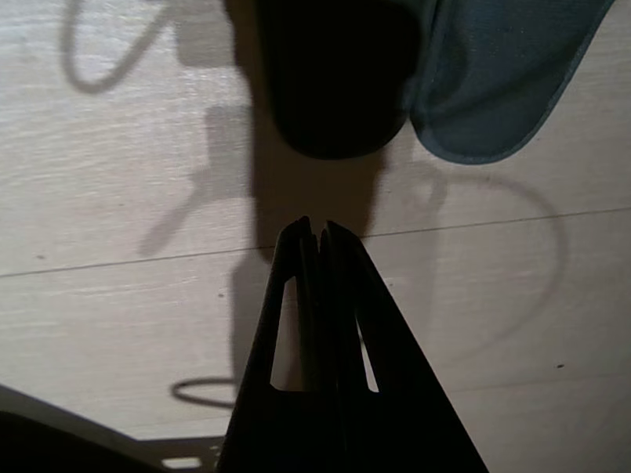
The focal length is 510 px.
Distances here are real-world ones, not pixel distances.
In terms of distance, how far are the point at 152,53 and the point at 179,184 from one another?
0.260 ft

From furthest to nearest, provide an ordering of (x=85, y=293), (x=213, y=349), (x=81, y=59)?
(x=213, y=349) → (x=85, y=293) → (x=81, y=59)

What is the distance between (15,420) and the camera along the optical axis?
0.429 meters

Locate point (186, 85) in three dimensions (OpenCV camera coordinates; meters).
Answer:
(-0.069, -0.081, 0.271)

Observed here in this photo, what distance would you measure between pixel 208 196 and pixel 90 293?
11.9 cm

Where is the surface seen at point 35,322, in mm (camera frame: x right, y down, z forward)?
(-208, 64, 359)

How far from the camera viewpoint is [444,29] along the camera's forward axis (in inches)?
10.32

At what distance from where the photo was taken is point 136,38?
252 millimetres

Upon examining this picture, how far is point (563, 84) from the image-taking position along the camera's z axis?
0.945 ft

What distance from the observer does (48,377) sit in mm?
399

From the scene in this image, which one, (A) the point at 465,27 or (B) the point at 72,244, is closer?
(A) the point at 465,27

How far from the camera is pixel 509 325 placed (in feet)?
1.416

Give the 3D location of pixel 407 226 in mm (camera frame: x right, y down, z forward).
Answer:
(62, -6, 352)

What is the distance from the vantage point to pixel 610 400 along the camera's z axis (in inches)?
20.72

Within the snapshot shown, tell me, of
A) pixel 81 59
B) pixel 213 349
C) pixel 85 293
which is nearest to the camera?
pixel 81 59

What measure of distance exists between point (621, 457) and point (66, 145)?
2.214 feet

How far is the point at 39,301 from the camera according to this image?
348mm

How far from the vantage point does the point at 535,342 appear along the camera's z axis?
452mm

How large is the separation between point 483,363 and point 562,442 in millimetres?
199

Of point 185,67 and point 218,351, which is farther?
point 218,351

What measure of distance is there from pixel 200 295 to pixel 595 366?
0.372 m

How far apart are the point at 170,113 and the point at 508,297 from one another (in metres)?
0.291
